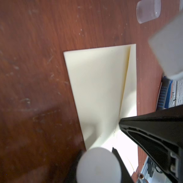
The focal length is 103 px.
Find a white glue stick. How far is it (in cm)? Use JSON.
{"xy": [98, 166], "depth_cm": 5.3}
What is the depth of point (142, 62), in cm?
18.2
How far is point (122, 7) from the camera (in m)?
0.119
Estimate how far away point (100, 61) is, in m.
0.101
